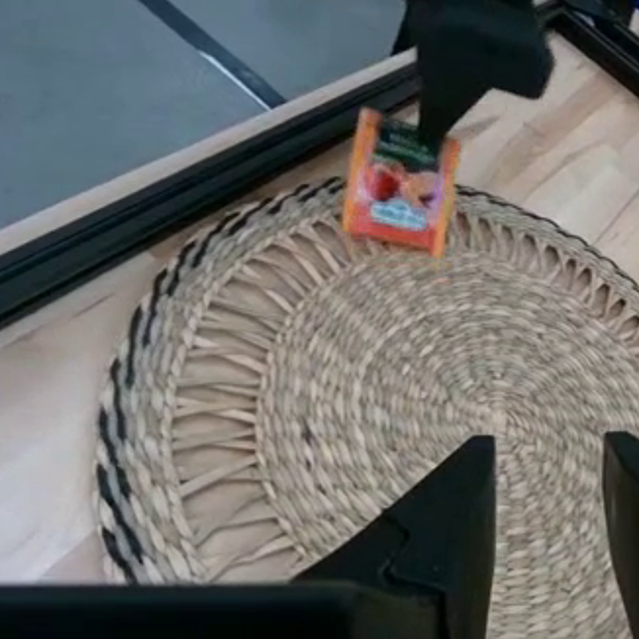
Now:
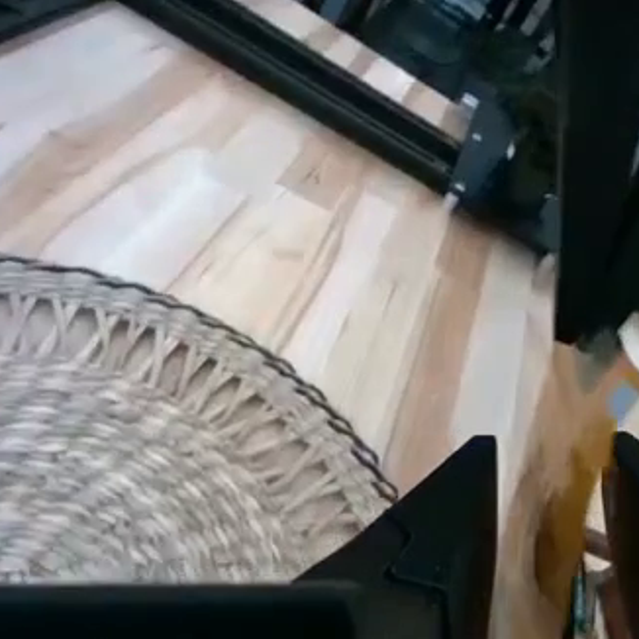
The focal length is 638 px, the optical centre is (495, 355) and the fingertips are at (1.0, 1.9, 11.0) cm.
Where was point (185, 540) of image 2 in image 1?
[610, 412]
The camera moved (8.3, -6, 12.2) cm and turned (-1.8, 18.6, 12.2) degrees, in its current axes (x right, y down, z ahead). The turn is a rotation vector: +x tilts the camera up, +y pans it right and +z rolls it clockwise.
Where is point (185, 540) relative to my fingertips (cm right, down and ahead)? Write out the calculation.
In image 1: (610, 412)
Lens distortion: small
With the camera's turn undone = (610, 412) rotated by (1.8, -18.6, -12.2) degrees = (410, 388)
Disparity in x = 410 - 185 = 225 px
Pixels from centre = 410 - 495 = -85 px
Depth = (focal length · move right - pixels from centre · move ahead) / disparity = (638 · 8.3 - (-85) · 12.2) / 225 = (5295.4 - (-1037)) / 225 = 6332.4 / 225 = 28.1 cm
Right of the camera ≈ -13.9 cm
Down from the camera ≈ 8.2 cm
From the fingertips = (right, down, depth) - fingertips = (-13.9, 8.2, 28.1) - (1.0, 1.9, 11.0) = (-14.9, 6.3, 17.1) cm
Between the fingers? no
